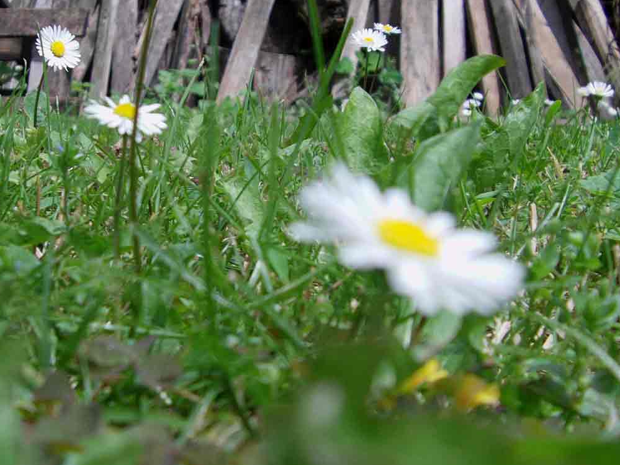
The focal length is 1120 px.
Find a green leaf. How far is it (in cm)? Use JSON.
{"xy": [446, 98], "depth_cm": 39.0}
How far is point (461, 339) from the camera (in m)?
0.267
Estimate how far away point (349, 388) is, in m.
0.192
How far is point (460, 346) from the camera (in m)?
0.271
